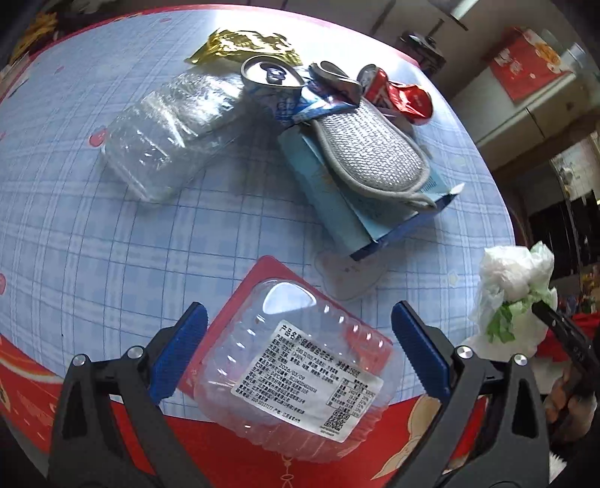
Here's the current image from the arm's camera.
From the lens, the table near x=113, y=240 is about 5 in away.
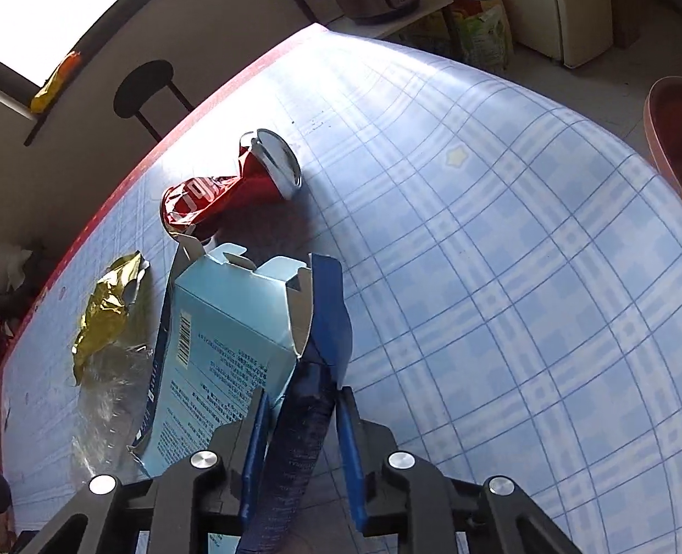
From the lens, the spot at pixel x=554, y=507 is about 4 in away.
